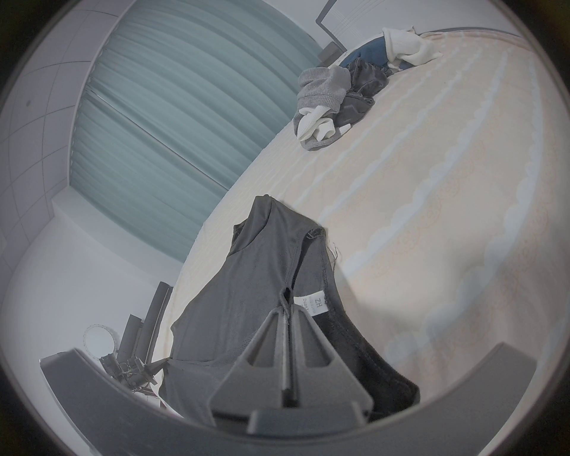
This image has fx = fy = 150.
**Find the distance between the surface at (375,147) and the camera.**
18 cm

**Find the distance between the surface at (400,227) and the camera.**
11 cm

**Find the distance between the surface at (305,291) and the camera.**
14 cm

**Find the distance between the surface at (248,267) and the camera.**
24 cm

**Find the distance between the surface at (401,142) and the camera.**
14 cm

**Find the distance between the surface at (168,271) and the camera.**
204 cm

